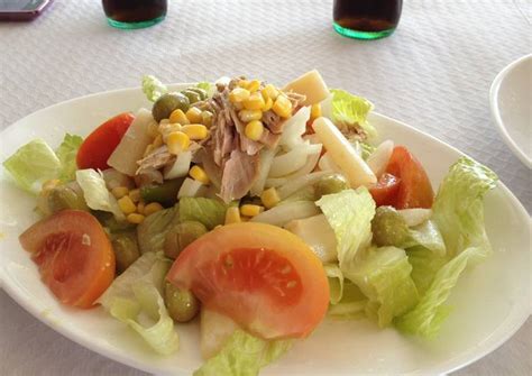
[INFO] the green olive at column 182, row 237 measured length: 2.3 cm
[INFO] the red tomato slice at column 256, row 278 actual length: 7.3 cm
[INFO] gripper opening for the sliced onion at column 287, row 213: 0.9 cm
